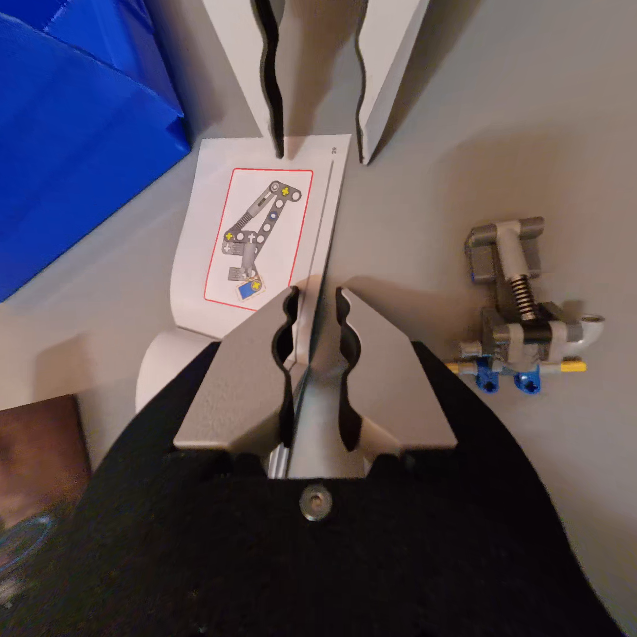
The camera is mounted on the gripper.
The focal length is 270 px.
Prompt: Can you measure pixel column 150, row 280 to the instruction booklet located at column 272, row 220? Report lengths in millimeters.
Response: about 111 millimeters

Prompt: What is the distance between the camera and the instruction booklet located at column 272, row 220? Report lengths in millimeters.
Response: about 163 millimeters

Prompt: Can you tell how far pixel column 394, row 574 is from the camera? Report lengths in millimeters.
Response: about 42 millimeters

